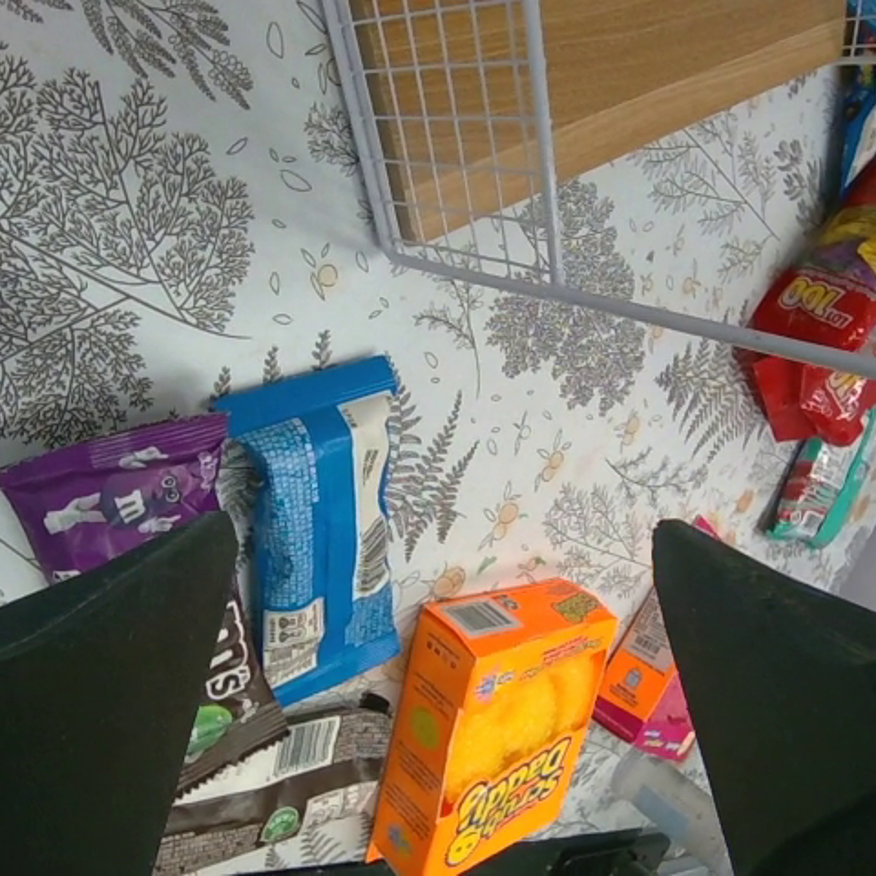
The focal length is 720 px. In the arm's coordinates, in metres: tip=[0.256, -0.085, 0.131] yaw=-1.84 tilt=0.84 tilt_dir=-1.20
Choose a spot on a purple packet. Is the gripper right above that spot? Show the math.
Purple packet: pixel (90, 500)
Spot straight below the gripper: (210, 395)
Offset right in the image ≈ -0.043 m
Offset up in the image ≈ -0.018 m
Image right, in the arm's axes = (cos(yaw), sin(yaw)) = (cos(-1.84), sin(-1.84)) = (-0.266, -0.964)
Image up, in the arm's axes = (-sin(yaw), cos(yaw)) = (0.964, -0.266)
Move = offset right × image right + offset up × image up = -0.043 × (-0.266, -0.964) + (-0.018) × (0.964, -0.266) = (-0.006, 0.046) m
Goal = tip + move = (0.256, -0.085) + (-0.006, 0.046) = (0.250, -0.039) m
Distance to move = √((-0.006)² + 0.046²) = 0.046 m
Lined up (within 0.02 m)? 0.046 ≥ 0.02, so no
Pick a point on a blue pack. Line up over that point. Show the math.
Blue pack: pixel (312, 429)
Spot straight below the gripper: (210, 395)
Offset right in the image ≈ 0.027 m
Offset up in the image ≈ -0.013 m
Image right, in the arm's axes = (cos(yaw), sin(yaw)) = (cos(-1.84), sin(-1.84)) = (-0.266, -0.964)
Image up, in the arm's axes = (-sin(yaw), cos(yaw)) = (0.964, -0.266)
Move = offset right × image right + offset up × image up = 0.027 × (-0.266, -0.964) + (-0.013) × (0.964, -0.266) = (-0.020, -0.023) m
Goal = tip + move = (0.256, -0.085) + (-0.020, -0.023) = (0.236, -0.108) m
Distance to move = √((-0.020)² + (-0.023)²) = 0.030 m
Lined up before the move (within 0.02 m)? 0.030 ≥ 0.02, so no
